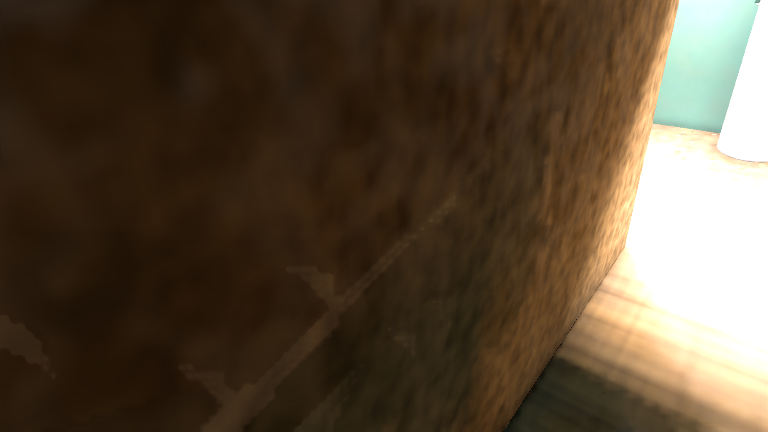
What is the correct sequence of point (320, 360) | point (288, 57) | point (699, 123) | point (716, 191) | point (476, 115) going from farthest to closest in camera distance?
point (699, 123)
point (716, 191)
point (476, 115)
point (320, 360)
point (288, 57)

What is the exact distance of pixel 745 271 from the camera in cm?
116.5

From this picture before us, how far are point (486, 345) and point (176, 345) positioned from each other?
7.67 inches

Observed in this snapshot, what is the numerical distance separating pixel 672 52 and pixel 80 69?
7.236 feet

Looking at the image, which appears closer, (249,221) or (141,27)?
(141,27)

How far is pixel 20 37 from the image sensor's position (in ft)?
0.230

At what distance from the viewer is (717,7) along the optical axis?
5.539ft

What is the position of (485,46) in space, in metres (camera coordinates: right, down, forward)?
(0.037, -0.063, 0.174)

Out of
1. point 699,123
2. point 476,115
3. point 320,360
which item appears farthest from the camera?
point 699,123

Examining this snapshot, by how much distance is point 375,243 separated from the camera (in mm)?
155

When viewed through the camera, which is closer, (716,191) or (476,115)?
(476,115)

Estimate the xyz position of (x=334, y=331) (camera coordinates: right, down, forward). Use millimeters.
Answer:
(-16, 37, 151)

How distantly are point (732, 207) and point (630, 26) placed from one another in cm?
141.6

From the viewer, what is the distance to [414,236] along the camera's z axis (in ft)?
0.565

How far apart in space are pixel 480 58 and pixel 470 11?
19 mm

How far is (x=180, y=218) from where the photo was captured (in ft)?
0.323

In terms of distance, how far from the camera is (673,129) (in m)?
1.927

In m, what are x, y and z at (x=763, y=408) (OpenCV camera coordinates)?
(0.273, 0.139, 0.338)

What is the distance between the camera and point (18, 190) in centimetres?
7.5

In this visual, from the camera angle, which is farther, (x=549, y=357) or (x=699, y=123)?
(x=699, y=123)

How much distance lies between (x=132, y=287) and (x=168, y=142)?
0.030 metres

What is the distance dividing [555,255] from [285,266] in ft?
0.795

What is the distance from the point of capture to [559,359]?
0.391 metres
